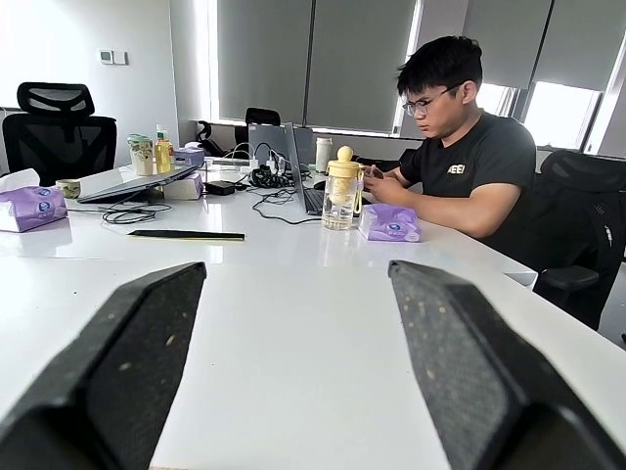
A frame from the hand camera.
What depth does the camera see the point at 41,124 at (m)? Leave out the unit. 1.359
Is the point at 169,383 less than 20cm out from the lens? Yes.
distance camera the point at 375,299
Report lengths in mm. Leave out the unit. 424
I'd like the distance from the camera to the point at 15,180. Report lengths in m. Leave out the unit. 0.561
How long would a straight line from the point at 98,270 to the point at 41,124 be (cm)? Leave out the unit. 144.0
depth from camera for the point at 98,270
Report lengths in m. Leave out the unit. 0.434
